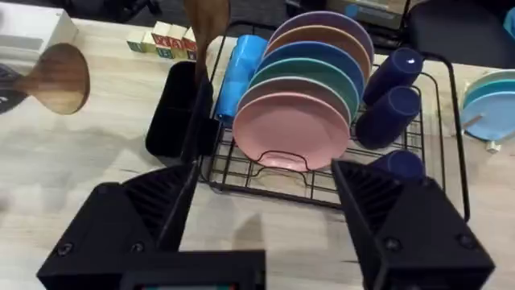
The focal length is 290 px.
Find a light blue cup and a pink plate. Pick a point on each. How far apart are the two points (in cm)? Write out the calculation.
Light blue cup: pixel (238, 72), depth ≈ 48.9 cm
Pink plate: pixel (291, 128), depth ≈ 45.2 cm
Difference in the image plane ≈ 12.6 cm
Depth difference = 48.9 − 45.2 = 3.7 cm
Total distance = √(difference in the image plane² + depth difference²) = √(12.6² + 3.7²) = 13.1 cm
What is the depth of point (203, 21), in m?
0.363
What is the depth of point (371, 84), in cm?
52.6
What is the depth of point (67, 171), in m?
0.498
